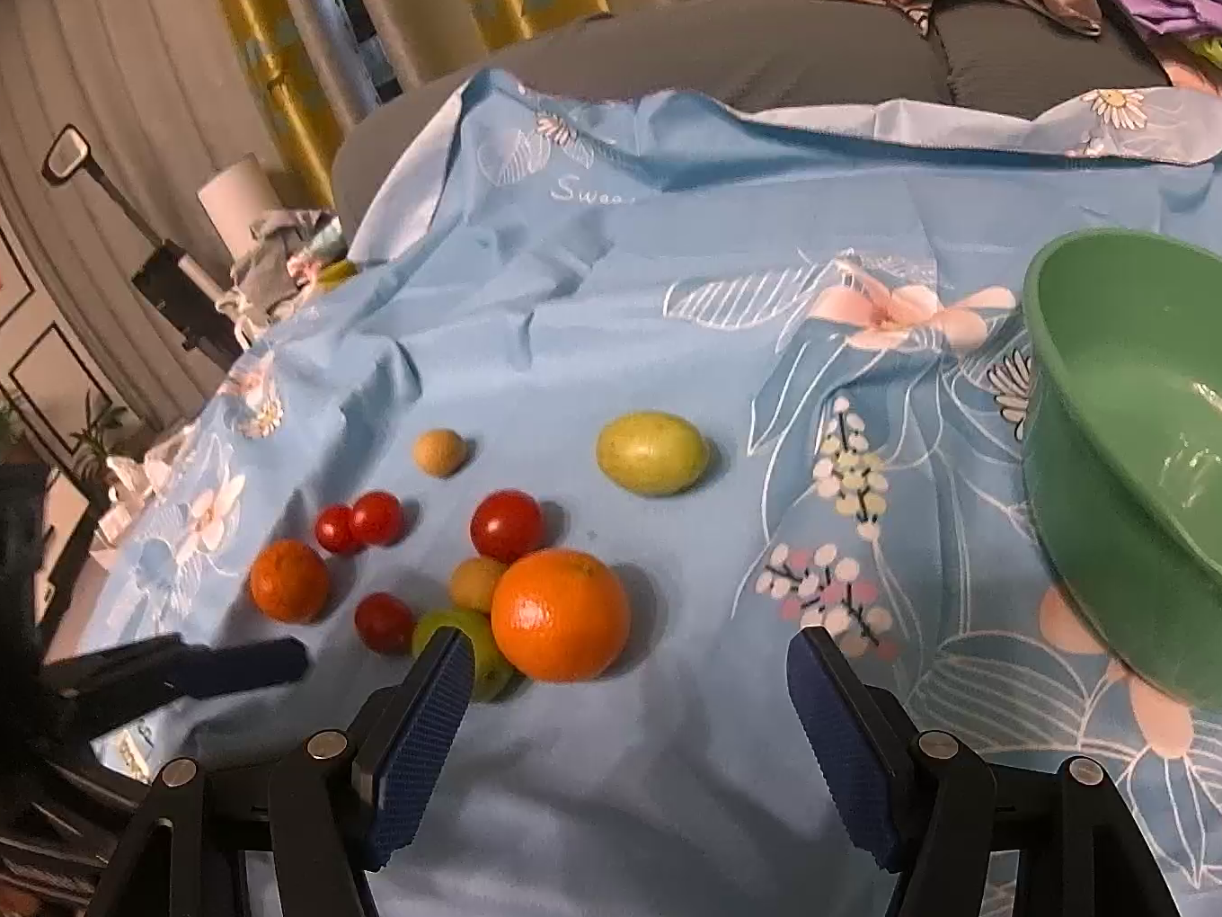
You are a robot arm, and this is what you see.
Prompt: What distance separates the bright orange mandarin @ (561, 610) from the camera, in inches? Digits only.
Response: 6.5

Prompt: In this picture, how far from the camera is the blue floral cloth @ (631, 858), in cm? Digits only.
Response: 12.3

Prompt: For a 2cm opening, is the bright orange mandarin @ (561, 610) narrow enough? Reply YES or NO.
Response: NO

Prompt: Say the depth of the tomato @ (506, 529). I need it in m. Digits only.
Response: 0.218

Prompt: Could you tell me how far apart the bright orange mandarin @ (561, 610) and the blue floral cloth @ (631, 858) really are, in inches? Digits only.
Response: 3.0

